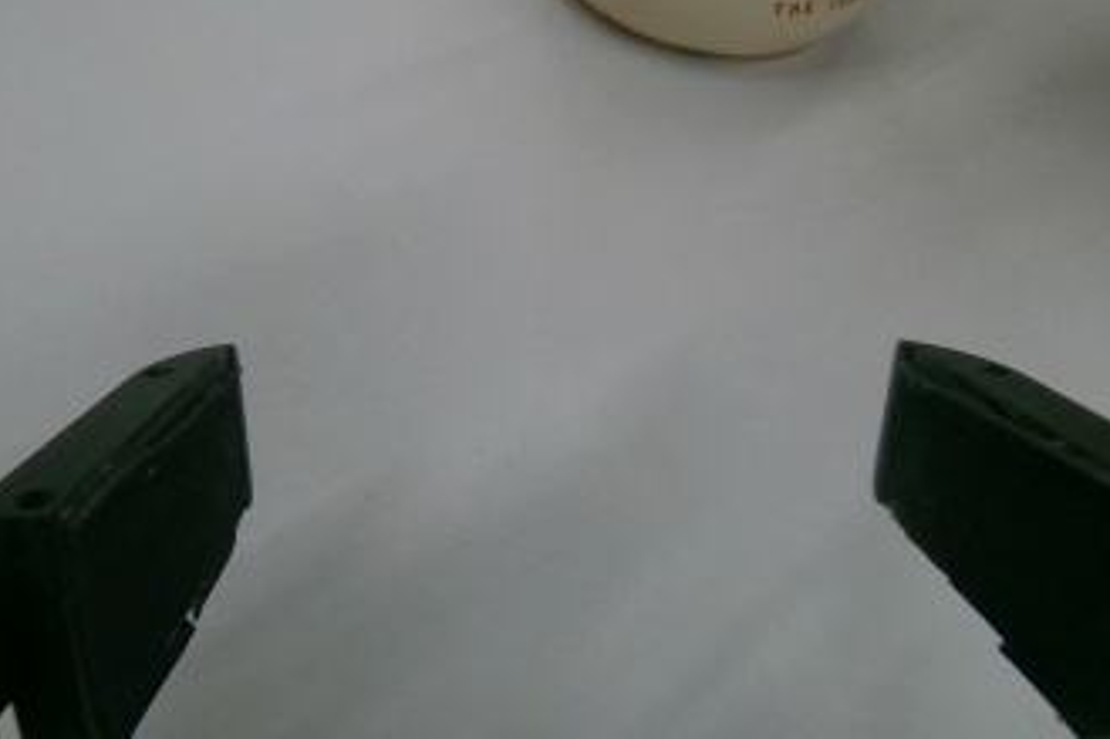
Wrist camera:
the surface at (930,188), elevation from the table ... 0.0 cm
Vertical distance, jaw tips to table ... 2.7 cm
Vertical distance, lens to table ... 12.3 cm
